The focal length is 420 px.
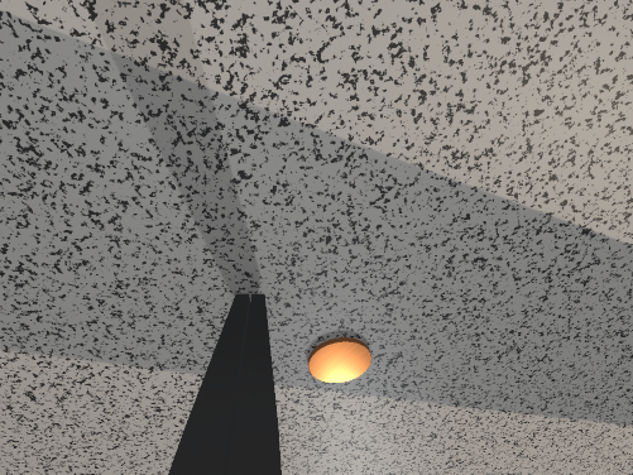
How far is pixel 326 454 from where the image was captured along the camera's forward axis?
18.7cm

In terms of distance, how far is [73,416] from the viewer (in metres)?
0.15

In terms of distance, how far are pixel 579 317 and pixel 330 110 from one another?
12.1 cm

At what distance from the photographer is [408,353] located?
0.15 metres

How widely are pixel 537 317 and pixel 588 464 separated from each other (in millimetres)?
135

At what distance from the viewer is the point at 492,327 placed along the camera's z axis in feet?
0.49

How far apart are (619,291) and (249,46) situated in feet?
0.47

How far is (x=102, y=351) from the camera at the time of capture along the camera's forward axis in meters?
0.13

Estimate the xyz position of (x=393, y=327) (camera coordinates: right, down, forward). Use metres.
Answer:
(0.026, 0.031, 0.144)

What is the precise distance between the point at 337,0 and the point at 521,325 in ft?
0.41

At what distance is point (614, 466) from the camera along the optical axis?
23.1 centimetres

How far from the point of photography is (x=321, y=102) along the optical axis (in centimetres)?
9.6

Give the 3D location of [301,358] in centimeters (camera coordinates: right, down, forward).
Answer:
(-0.6, 4.2, 14.7)

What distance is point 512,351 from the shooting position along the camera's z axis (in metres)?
0.16
